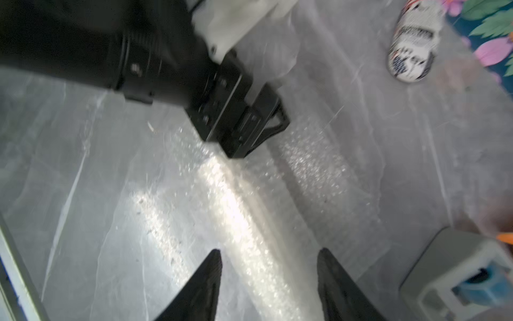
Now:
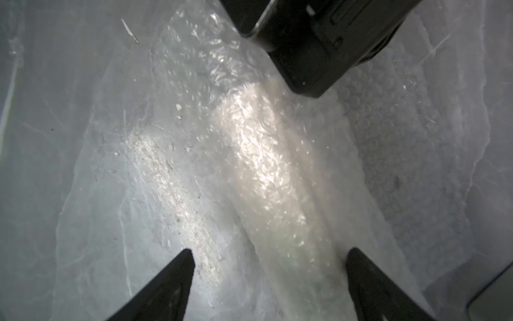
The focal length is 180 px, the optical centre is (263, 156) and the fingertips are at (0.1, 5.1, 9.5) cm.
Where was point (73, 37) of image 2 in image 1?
[119, 135]
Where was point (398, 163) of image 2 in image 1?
[323, 187]
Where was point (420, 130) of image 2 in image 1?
[334, 165]
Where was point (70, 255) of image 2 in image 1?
[106, 276]
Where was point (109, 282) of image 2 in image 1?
[130, 294]
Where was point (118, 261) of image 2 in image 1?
[138, 277]
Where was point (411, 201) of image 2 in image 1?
[338, 211]
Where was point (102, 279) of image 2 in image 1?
[126, 293]
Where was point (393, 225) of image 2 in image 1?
[328, 230]
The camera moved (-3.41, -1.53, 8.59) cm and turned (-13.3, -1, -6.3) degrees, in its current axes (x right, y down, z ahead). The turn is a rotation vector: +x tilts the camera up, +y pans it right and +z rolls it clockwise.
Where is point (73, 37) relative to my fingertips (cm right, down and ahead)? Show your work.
In image 1: (119, 135)
Lens distortion: small
Without the rotation = (119, 135) rotated by (13.3, 1, 6.3) degrees = (120, 74)
Shift in x = 120 − 73 = 47 px
Pixels from centre = 120 − 263 = -143 px
Depth = (focal length × move right − pixels from centre × move ahead) / shift = (180 × (-3.41) − (-143) × 8.59) / 47 = (-613.8 − (-1228.37)) / 47 = 614.57 / 47 = 13.1 cm
Right of the camera ≈ -13.9 cm
Down from the camera ≈ -8.1 cm
Offset = (right, down, depth) − fingertips = (-13.9, -8.1, 13.1) − (0.1, 5.1, 9.5) = (-14.0, -13.2, 3.6) cm
Between the fingers? no
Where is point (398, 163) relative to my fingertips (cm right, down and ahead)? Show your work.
In image 1: (323, 187)
Lens distortion: small
Without the rotation = (323, 187) rotated by (13.3, 1, 6.3) degrees = (324, 152)
Shift in x = 324 − 398 = -74 px
Pixels from centre = 324 − 263 = 61 px
Depth = (focal length × move right − pixels from centre × move ahead) / shift = (180 × (-3.41) − 61 × 8.59) / (-74) = (-613.8 − 523.99) / (-74) = -1137.79 / (-74) = 15.4 cm
Right of the camera = (x − centre x) × depth / focal length = (398 − 263) × 15.4 / 180 = 11.6 cm
Down from the camera = (y − centre y) × depth / focal length = (163 − 156) × 15.4 / 180 = 0.6 cm
Offset = (right, down, depth) − fingertips = (11.6, 0.6, 15.4) − (0.1, 5.1, 9.5) = (11.5, -4.5, 5.9) cm
Between the fingers? no
